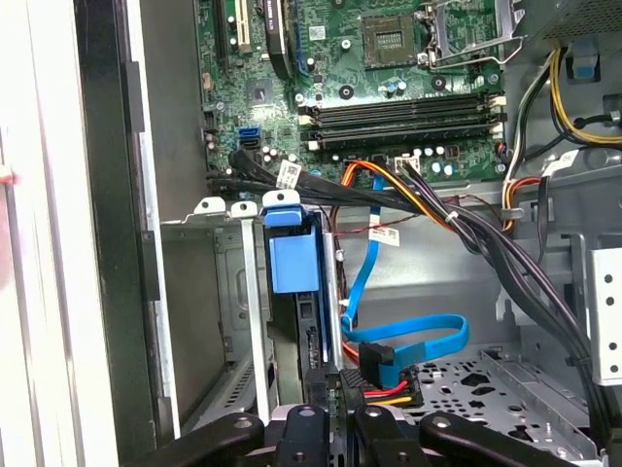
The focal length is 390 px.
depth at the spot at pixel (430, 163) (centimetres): 31.5
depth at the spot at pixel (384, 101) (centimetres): 31.6
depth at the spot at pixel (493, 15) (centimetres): 30.8
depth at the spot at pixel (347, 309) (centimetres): 26.6
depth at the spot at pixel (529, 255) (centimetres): 24.1
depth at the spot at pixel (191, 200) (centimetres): 27.1
